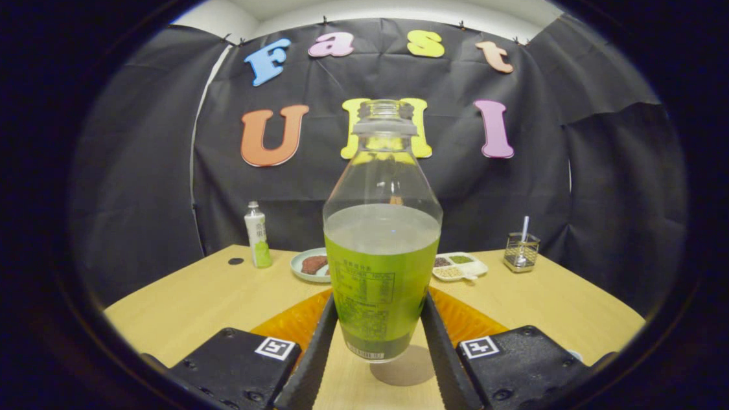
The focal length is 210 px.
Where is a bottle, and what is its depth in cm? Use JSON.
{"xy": [382, 209], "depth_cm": 9.2}
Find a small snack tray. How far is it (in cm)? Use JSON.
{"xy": [457, 266], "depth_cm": 50.0}
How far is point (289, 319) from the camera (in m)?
0.096
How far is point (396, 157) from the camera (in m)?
0.099
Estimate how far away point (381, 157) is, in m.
0.098
